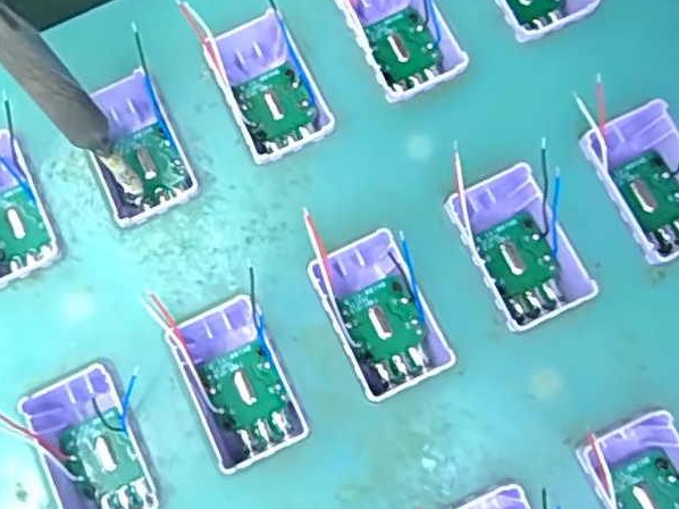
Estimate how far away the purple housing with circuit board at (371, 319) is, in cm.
13.9
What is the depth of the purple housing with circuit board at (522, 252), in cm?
14.0
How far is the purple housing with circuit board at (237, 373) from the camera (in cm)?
13.9
